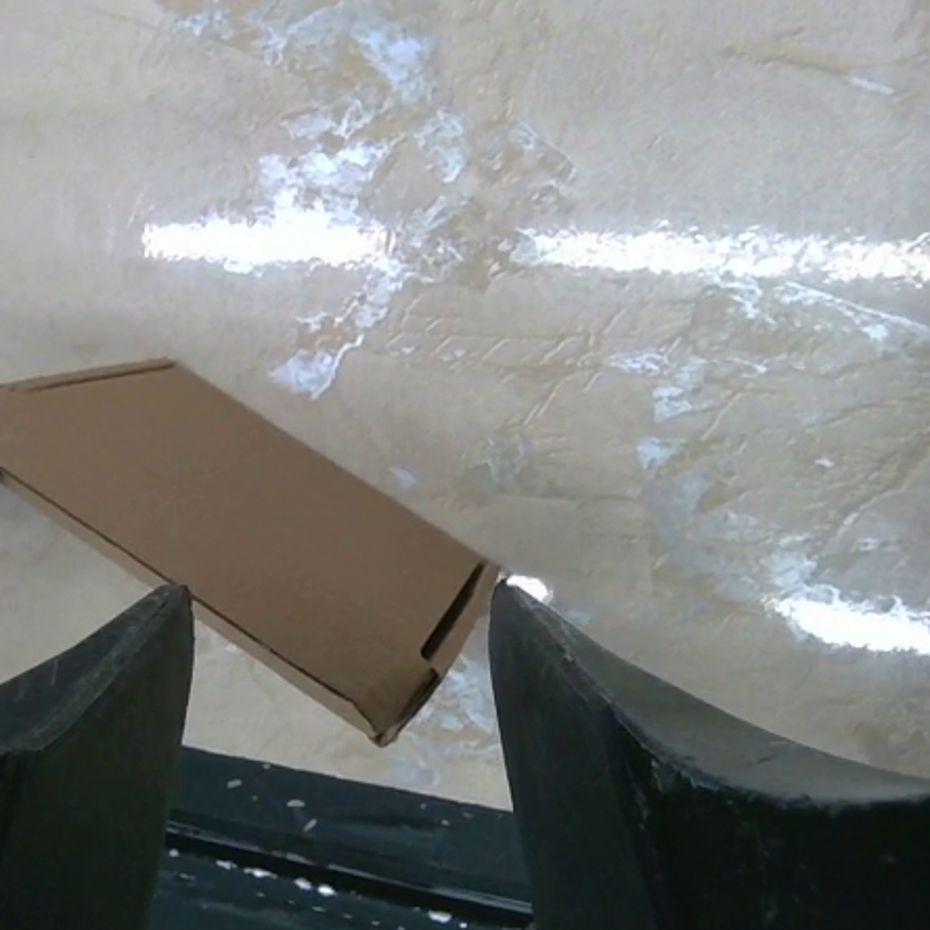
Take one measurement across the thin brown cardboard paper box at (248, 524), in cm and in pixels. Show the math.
Real span ≈ 13.8 cm
Opposite edges: (39, 380), (451, 664)
Apparent span = √((451 − 39)² + (664 − 380)²) = 500 px
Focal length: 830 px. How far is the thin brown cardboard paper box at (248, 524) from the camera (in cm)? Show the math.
Depth = focal length × real span / apparent span = 830 × 13.8 / 500 = 22.9 cm
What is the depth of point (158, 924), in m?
0.32
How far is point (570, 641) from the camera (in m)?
0.11
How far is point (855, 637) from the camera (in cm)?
23.7
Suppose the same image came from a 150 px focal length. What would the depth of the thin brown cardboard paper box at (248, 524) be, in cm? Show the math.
Depth = focal length × real span / apparent span = 150 × 13.8 / 500 = 4.1 cm
